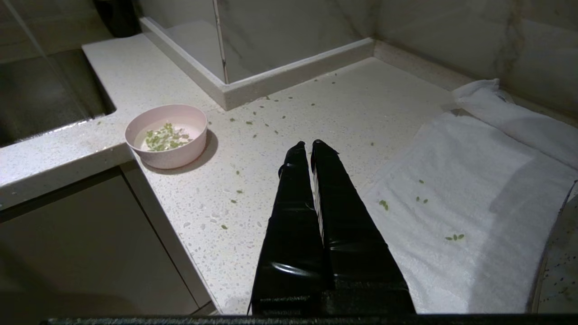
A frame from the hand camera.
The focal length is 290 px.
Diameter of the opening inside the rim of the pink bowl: 4 in
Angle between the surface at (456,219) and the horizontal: 4°
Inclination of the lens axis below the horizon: 45°
